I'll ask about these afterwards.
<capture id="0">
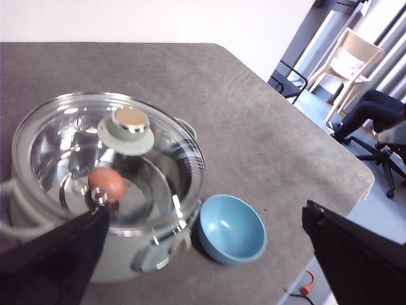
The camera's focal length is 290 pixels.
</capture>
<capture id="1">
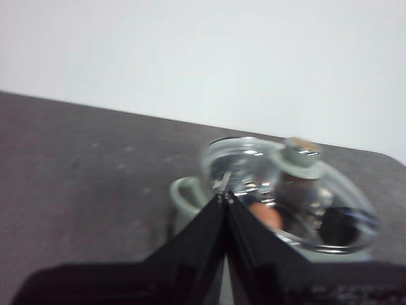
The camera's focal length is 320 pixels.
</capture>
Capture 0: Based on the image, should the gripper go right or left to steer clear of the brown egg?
Right

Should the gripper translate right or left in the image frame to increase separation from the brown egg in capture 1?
Left

